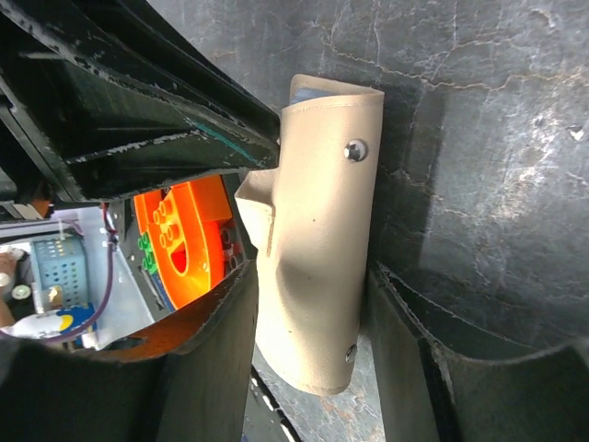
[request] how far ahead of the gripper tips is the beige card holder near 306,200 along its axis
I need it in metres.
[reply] 0.007
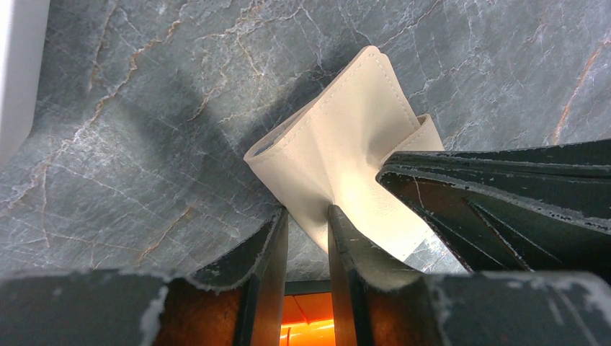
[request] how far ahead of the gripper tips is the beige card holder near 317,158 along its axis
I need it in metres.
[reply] 0.008
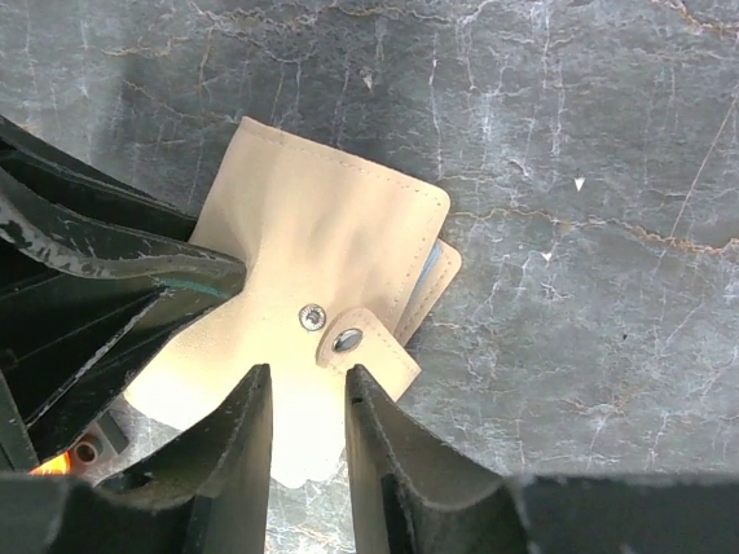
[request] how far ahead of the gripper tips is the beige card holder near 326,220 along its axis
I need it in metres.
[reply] 0.047
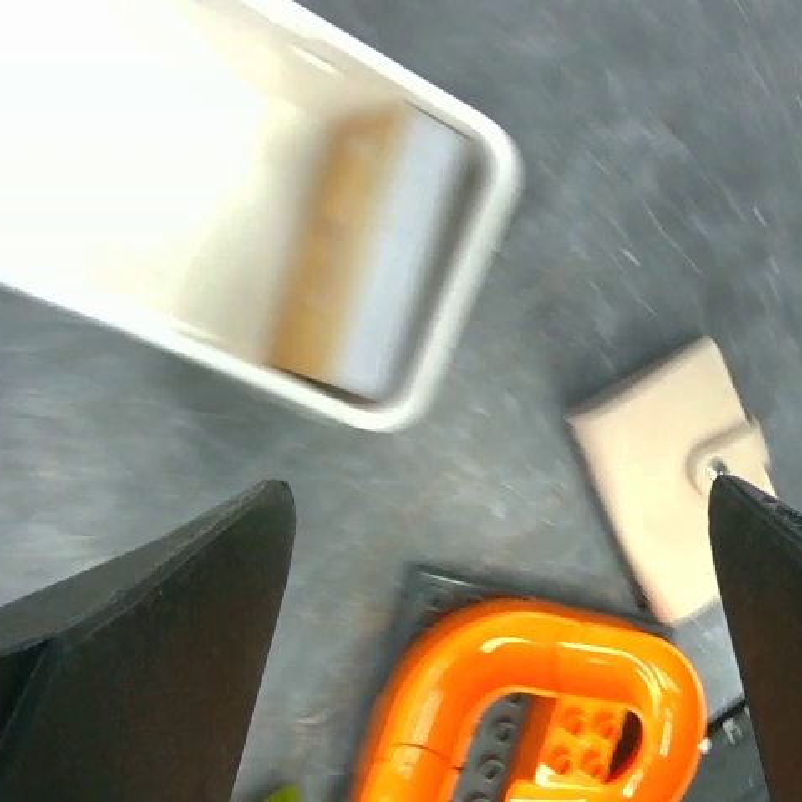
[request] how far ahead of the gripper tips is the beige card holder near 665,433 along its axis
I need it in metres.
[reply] 0.098
